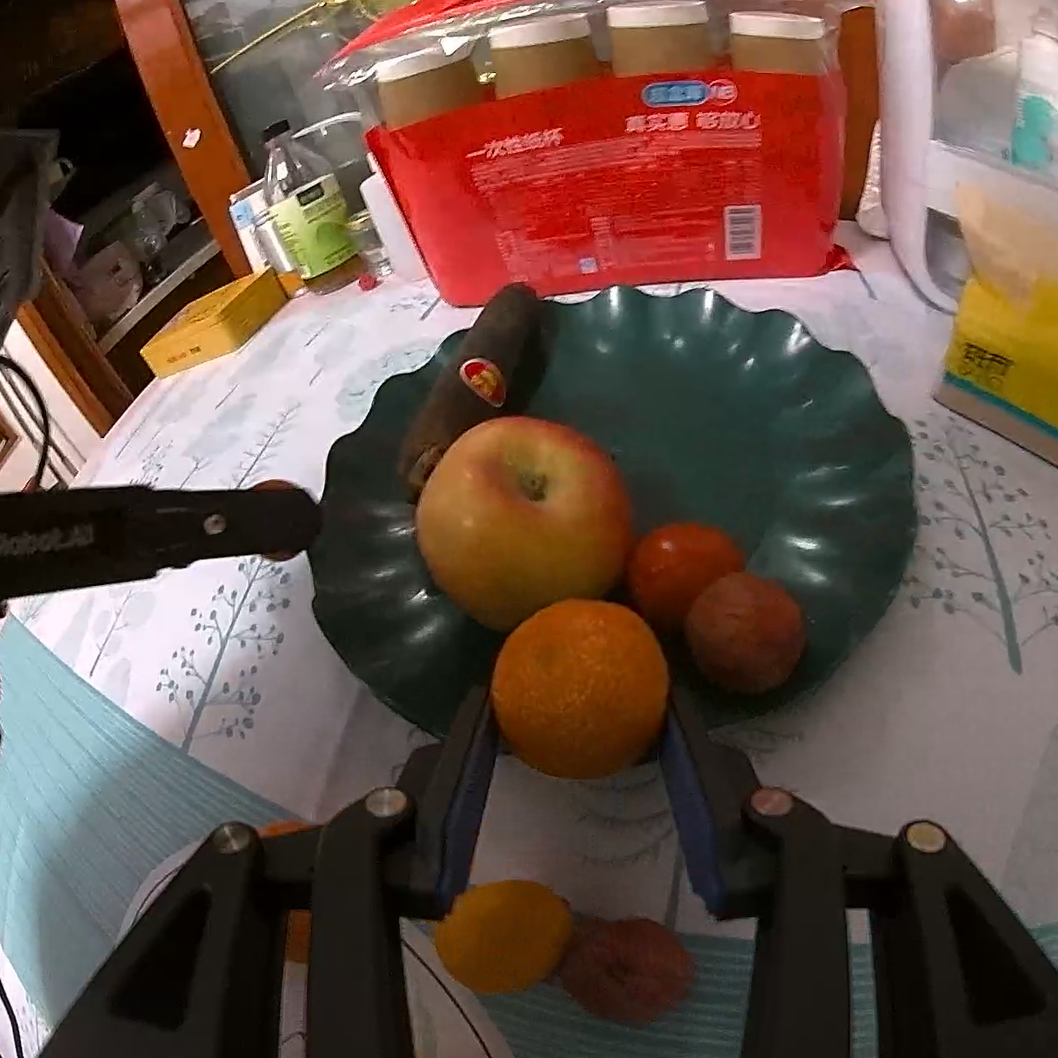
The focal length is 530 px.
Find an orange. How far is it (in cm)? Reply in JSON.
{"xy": [578, 686], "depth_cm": 10.1}
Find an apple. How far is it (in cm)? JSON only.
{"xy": [521, 520], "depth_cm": 13.8}
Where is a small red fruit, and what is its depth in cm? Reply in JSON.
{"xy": [682, 560], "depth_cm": 14.9}
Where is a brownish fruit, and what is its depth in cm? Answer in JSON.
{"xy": [626, 969], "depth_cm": 9.6}
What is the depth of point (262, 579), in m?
0.227
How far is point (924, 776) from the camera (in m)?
0.126
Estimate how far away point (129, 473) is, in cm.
34.5
